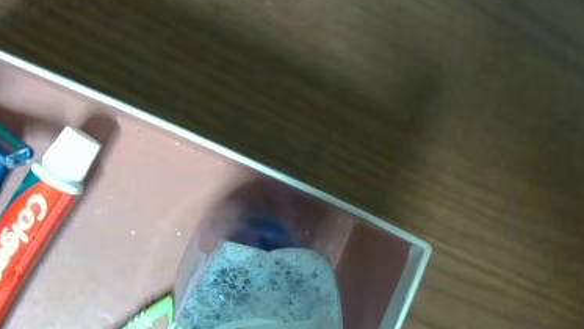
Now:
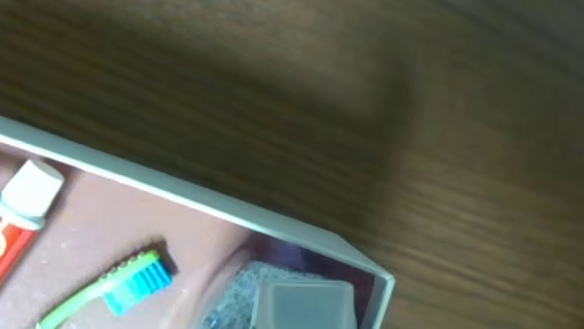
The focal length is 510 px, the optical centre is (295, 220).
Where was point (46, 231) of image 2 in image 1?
[84, 196]
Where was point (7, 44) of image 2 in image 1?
[63, 19]
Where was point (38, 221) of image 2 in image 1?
[77, 186]
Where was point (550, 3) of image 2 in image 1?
[579, 14]
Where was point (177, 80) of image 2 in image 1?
[223, 64]
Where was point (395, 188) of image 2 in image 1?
[424, 181]
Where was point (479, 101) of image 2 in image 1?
[508, 102]
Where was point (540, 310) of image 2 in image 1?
[556, 308]
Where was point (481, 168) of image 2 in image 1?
[506, 167]
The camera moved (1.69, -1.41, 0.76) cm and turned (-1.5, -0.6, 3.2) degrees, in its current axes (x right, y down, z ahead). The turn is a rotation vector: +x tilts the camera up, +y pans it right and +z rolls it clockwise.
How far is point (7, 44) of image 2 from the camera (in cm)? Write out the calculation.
Match in image 1: (63, 19)
Lens distortion: small
With the camera's turn undone = (63, 19) rotated by (1.5, 0.6, -3.2) degrees = (56, 18)
Shift in x = 56 - 7 = 49 px
Pixels from centre = 56 - 295 = -239 px
Depth = (focal length * move right - pixels from centre * move ahead) / shift = (510 * 1.69 - (-239) * 0.76) / 49 = (861.9 - (-181.64)) / 49 = 1043.54 / 49 = 21.3 cm
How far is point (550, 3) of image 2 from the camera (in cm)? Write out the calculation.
Match in image 1: (579, 14)
Lens distortion: small
With the camera's turn undone = (579, 14) rotated by (1.5, 0.6, -3.2) degrees = (577, -19)
Shift in x = 577 - 550 = 27 px
Pixels from centre = 577 - 295 = 282 px
Depth = (focal length * move right - pixels from centre * move ahead) / shift = (510 * 1.69 - 282 * 0.76) / 27 = (861.9 - 214.32) / 27 = 647.58 / 27 = 24.0 cm
